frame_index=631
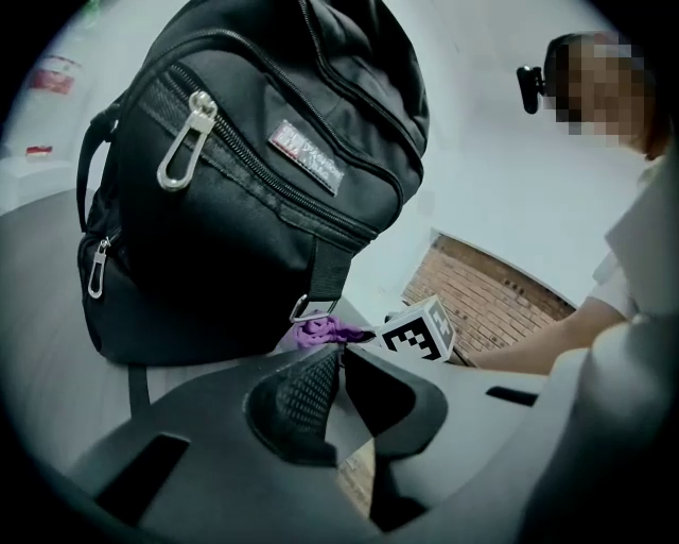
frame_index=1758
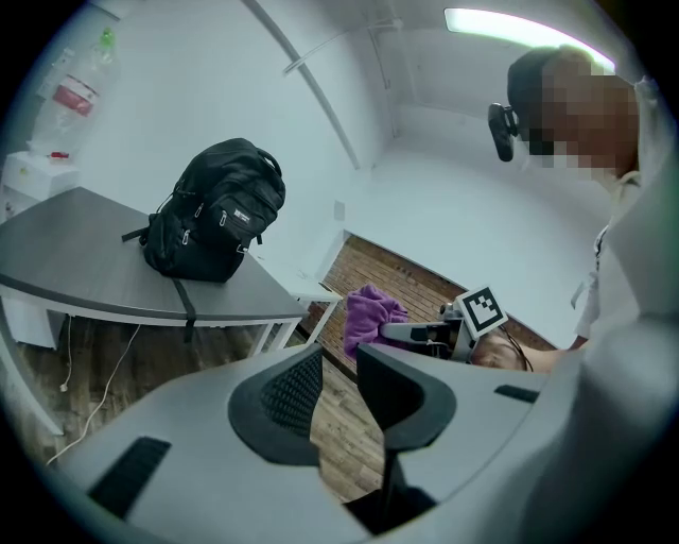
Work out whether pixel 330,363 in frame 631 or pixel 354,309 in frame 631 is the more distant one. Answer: Pixel 354,309 in frame 631
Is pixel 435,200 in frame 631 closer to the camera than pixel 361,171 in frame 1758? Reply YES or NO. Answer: YES
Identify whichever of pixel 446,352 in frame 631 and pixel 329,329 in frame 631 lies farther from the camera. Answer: Pixel 329,329 in frame 631
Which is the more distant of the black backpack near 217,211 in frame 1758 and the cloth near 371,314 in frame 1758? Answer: The black backpack
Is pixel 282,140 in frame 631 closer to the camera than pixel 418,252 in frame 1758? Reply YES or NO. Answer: YES
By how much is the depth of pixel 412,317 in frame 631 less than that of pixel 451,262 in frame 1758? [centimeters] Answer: 115.7 centimetres
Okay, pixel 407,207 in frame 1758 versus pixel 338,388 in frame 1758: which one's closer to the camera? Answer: Pixel 338,388 in frame 1758
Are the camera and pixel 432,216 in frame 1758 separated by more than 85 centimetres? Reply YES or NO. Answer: YES
